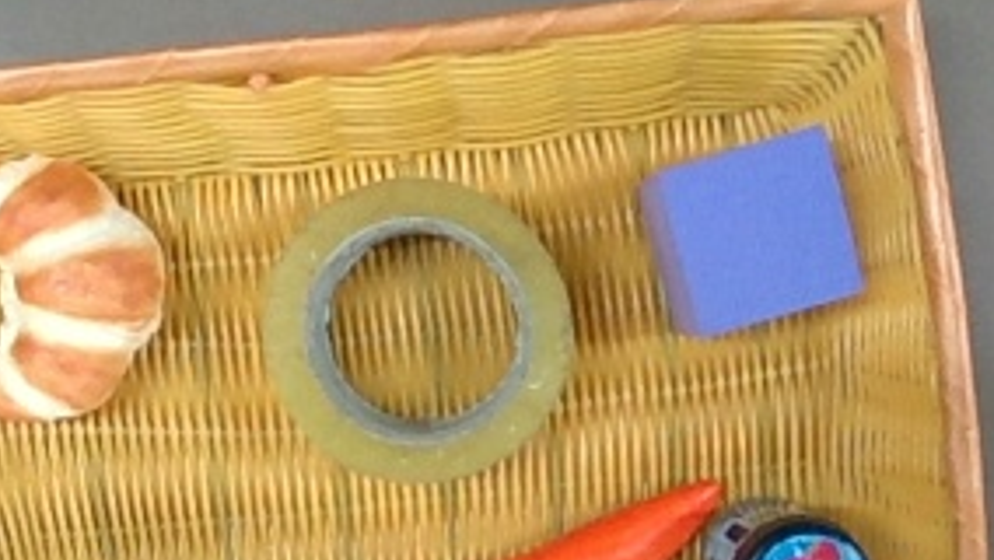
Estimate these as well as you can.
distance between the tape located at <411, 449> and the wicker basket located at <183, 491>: 106 millimetres
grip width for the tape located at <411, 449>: 109 millimetres
